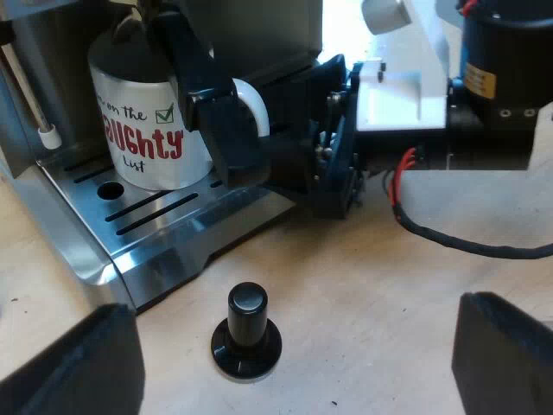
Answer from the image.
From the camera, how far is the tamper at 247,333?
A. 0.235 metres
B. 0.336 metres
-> B
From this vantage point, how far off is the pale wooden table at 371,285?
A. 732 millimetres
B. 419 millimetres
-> B
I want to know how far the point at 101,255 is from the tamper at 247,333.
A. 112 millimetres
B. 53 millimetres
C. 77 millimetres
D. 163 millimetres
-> A
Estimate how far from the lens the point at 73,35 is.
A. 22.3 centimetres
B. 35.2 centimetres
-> B
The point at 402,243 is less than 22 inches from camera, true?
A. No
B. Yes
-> B
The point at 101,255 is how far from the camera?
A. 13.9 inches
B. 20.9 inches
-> A
